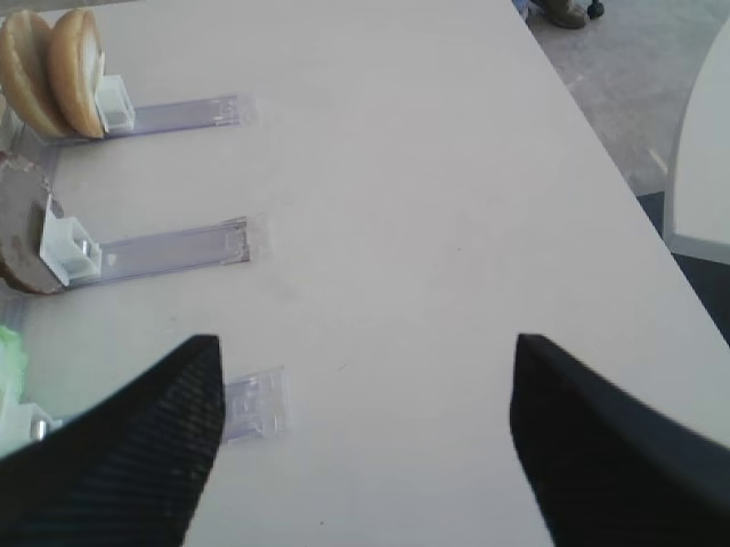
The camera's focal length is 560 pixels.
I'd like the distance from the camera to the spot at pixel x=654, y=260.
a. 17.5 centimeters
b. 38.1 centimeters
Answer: b
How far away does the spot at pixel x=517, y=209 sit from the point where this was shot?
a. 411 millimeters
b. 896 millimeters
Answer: a
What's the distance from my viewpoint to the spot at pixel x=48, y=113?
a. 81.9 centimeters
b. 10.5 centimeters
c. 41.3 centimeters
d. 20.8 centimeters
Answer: c
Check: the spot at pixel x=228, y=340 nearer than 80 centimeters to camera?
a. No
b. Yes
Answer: b
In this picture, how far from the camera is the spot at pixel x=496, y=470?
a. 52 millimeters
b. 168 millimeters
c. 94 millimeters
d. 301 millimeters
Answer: d
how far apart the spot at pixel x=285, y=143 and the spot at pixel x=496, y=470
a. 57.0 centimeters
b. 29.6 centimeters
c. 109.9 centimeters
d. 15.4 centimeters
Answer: b
